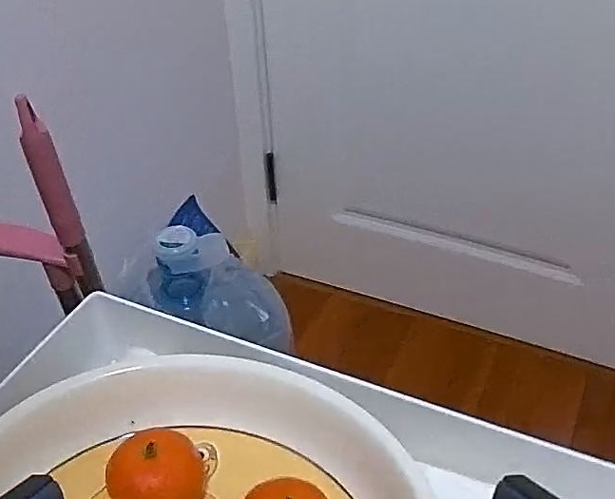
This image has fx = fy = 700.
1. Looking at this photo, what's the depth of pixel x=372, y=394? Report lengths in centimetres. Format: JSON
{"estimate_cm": 28.4}
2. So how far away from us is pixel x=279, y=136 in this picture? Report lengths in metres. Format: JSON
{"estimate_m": 1.368}
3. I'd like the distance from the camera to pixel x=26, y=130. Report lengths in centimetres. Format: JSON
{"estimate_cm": 42.9}
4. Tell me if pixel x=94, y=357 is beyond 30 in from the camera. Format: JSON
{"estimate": false}
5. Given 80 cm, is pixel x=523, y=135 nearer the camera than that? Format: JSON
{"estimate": false}
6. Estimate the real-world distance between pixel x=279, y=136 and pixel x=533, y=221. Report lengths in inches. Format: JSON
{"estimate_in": 19.9}
